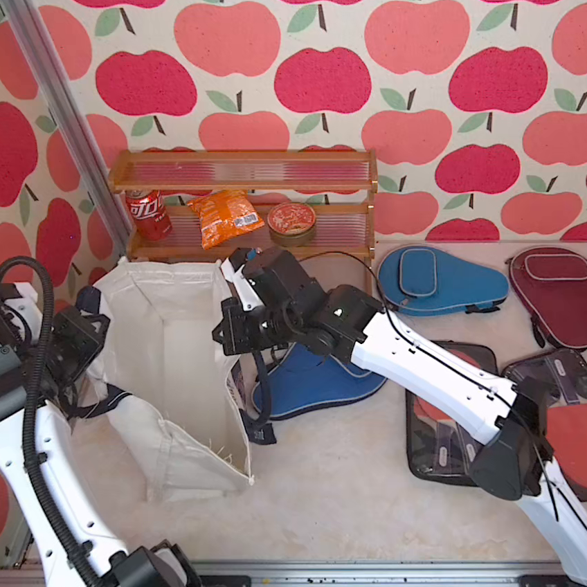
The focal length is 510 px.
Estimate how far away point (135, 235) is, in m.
1.009
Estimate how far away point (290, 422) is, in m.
0.933
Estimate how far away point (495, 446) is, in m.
0.513
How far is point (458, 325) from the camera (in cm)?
107.9
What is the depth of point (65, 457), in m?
0.451
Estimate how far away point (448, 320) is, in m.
1.092
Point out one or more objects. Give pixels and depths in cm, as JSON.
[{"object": "round gold red tin", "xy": [290, 225], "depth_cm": 100.3}, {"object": "orange snack bag", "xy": [224, 215], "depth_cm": 100.6}, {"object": "red soda can", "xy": [147, 210], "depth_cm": 95.7}]
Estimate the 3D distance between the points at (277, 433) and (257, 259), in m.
0.422
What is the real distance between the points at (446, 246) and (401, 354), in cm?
69.4
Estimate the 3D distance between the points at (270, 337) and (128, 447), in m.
0.254
